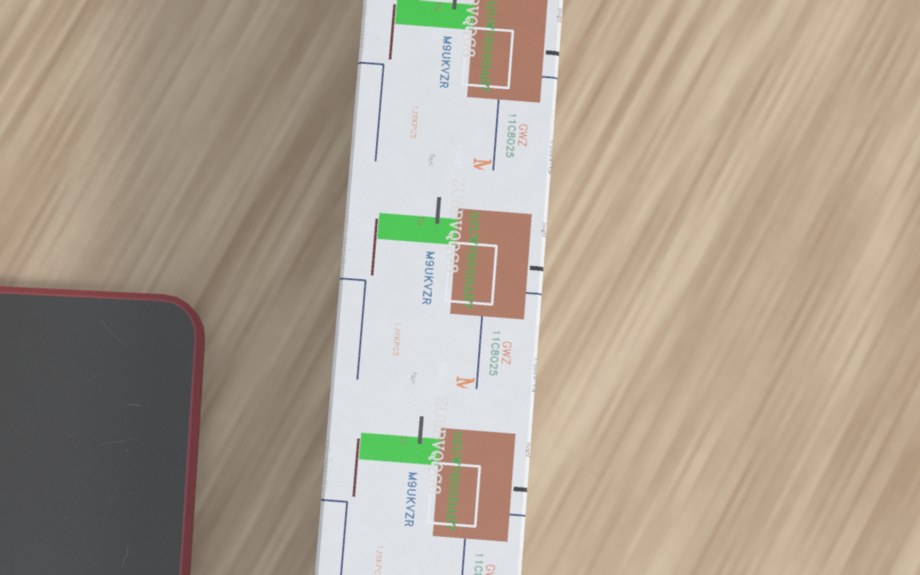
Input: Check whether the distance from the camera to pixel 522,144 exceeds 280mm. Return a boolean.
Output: true
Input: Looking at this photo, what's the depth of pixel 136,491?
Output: Pixel 136,491 sits 556mm from the camera.
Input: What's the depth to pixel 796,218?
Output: The scene depth at pixel 796,218 is 574mm.
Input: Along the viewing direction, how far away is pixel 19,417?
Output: From where the picture was taken, pixel 19,417 is about 558mm away.
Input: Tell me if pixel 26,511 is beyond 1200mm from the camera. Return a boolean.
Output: false
